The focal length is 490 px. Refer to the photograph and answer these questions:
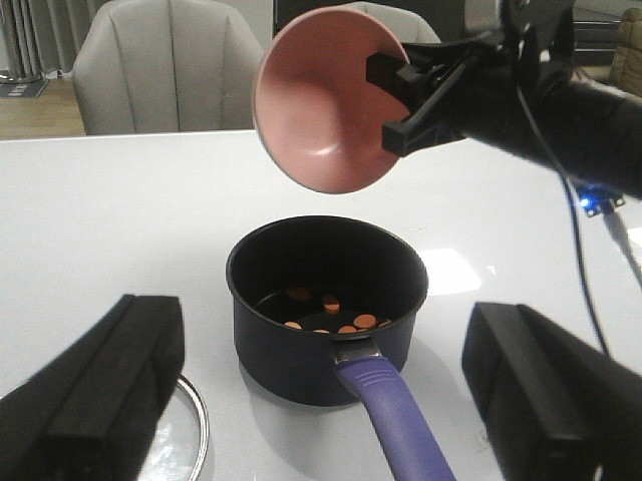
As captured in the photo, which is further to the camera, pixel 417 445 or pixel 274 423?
pixel 274 423

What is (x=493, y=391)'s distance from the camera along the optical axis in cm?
9.1

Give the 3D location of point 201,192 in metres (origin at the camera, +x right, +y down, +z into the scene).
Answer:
(-0.172, -0.036, 0.700)

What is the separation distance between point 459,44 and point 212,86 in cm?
105.3

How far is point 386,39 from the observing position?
0.364m

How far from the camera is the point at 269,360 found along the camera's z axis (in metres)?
0.382

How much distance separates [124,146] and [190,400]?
54.7 cm

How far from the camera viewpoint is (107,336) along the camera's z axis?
0.269 feet

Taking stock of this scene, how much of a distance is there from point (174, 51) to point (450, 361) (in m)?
1.115

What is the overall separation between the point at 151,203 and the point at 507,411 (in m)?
0.636

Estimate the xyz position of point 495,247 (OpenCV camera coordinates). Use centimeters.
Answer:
(21.8, 3.6, 62.2)

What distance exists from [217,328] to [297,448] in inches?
5.75

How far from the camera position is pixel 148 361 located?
79 millimetres

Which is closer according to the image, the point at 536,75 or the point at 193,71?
the point at 536,75

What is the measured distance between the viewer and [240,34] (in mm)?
1264

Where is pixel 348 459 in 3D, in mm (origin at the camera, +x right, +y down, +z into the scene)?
(19, 176, 362)

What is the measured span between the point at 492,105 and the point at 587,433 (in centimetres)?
27.0

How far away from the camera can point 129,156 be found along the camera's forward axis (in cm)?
78.7

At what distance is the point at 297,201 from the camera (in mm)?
695

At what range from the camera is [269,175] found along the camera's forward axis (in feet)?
2.498

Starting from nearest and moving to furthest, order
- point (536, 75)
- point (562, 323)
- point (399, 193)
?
point (536, 75) < point (562, 323) < point (399, 193)

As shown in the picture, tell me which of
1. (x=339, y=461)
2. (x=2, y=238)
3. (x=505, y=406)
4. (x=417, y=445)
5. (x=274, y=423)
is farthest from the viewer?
(x=2, y=238)

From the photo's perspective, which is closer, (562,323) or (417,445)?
(417,445)
